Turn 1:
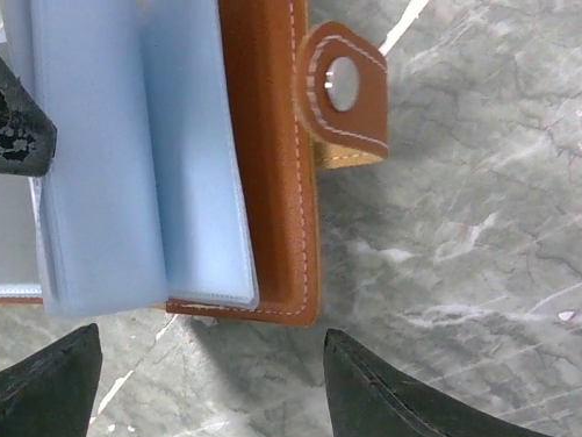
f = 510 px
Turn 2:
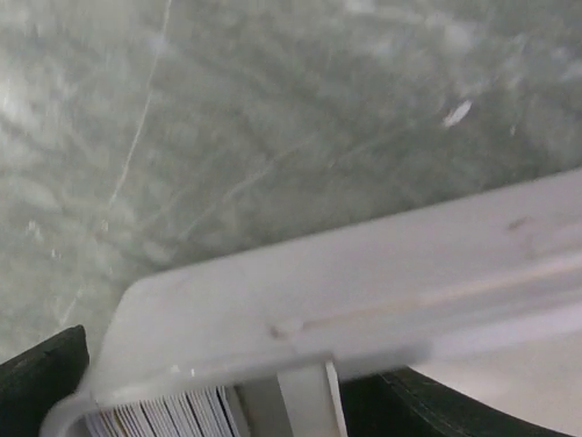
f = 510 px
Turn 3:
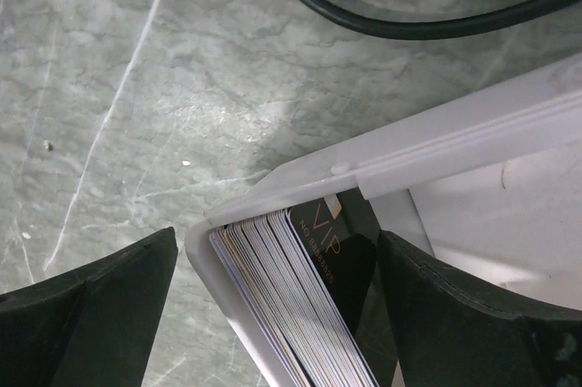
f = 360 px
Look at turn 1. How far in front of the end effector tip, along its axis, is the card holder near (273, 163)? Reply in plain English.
0.024 m from the fingertips.
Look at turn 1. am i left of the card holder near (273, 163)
Yes
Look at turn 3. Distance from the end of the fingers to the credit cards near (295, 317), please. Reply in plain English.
My estimate: 0.037 m.
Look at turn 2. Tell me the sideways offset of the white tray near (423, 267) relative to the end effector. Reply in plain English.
Something like 0.053 m to the right.
